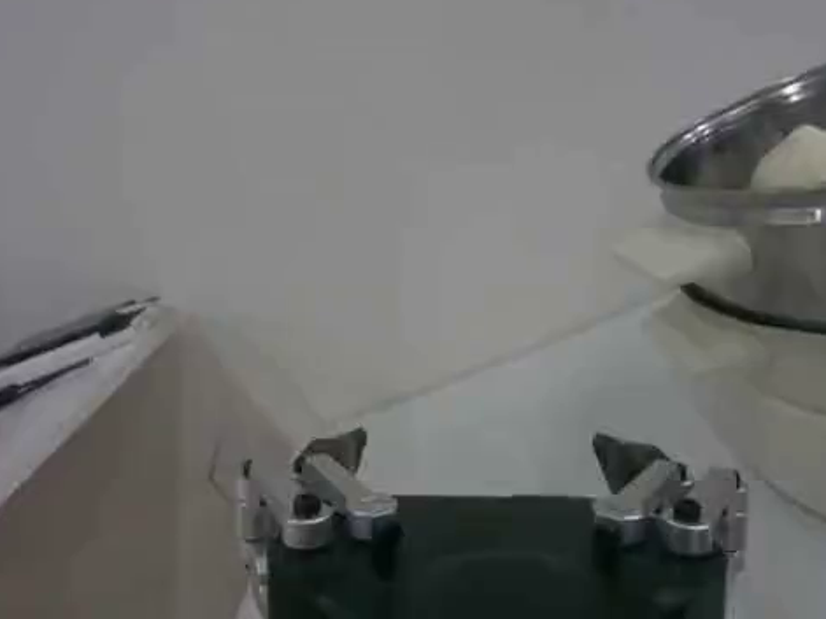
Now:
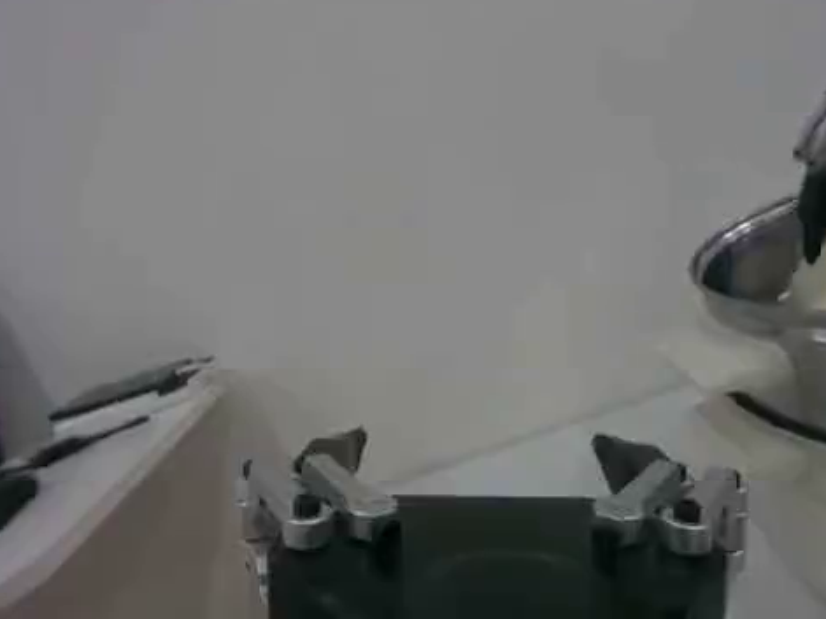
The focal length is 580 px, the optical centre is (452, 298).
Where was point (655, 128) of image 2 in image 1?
[610, 36]
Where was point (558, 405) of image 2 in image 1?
[520, 330]
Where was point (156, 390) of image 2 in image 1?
[99, 332]
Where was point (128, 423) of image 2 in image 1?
[70, 367]
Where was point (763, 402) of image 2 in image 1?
[720, 295]
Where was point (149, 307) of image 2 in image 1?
[84, 247]
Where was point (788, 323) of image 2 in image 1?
[746, 207]
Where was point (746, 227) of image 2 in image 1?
[705, 128]
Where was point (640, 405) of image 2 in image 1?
[601, 325]
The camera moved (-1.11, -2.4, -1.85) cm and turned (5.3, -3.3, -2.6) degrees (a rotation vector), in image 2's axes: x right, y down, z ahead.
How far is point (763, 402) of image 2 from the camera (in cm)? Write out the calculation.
Same point in image 1: (720, 295)
Lens distortion: small
With the camera's turn undone = (720, 295) rotated by (-5.3, 3.3, 2.6) degrees = (762, 363)
Shift in y = 363 - 402 = -39 px
Pixels from centre = 363 - 298 = 65 px
Depth = (focal length * move down - pixels from centre * move ahead) / shift = (580 * (-2.4) - 65 * (-1.85)) / (-39) = (-1392 - (-120.25)) / (-39) = -1271.75 / (-39) = 32.6 cm
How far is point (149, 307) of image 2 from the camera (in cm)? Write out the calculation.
Same point in image 1: (84, 247)
Lens distortion: small
With the camera's turn undone = (84, 247) rotated by (-5.3, 3.3, 2.6) degrees = (132, 286)
Shift in y = 286 - 307 = -21 px
Pixels from centre = 286 - 298 = -12 px
Depth = (focal length * move down - pixels from centre * move ahead) / shift = (580 * (-2.4) - (-12) * (-1.85)) / (-21) = (-1392 - 22.2) / (-21) = -1414.2 / (-21) = 67.3 cm
